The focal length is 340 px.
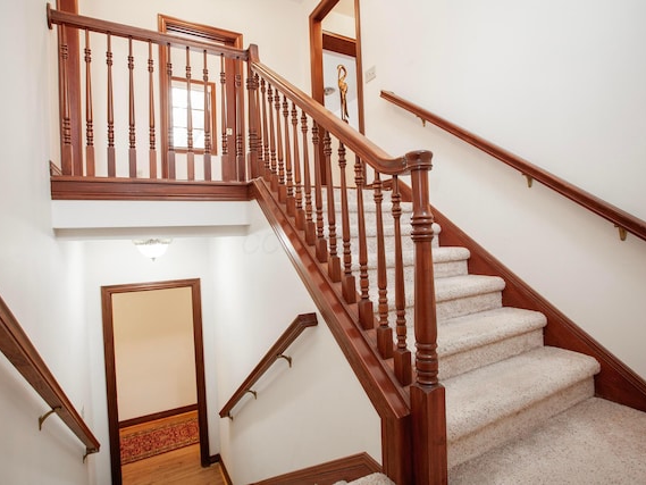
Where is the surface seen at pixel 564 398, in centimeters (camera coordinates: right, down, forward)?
(108, 69, 156)

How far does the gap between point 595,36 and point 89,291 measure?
4223 mm

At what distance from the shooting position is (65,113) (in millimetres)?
1893

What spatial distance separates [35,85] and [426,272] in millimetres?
1923

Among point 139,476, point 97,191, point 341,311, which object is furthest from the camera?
point 139,476

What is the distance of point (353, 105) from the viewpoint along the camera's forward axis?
5301mm

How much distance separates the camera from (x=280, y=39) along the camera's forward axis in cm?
426

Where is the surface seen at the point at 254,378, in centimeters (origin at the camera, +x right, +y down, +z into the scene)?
(-44, 88, 220)

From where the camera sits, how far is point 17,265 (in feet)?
4.16

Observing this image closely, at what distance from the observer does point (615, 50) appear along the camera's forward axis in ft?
5.25

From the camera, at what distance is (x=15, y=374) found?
1.12 m

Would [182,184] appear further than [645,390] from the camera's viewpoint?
Yes

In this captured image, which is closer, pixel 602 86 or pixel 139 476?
pixel 602 86

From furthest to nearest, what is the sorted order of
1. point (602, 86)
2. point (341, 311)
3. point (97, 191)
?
point (97, 191)
point (602, 86)
point (341, 311)

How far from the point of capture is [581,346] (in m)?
1.77

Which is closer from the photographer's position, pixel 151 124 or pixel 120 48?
pixel 151 124

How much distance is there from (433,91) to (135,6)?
3.19m

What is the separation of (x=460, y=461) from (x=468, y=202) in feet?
5.31

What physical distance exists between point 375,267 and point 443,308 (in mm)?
435

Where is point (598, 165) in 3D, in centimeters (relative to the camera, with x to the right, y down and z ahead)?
(132, -37, 168)

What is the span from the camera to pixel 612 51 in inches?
63.5

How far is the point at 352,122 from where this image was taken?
16.5ft

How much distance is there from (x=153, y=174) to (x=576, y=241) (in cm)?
241
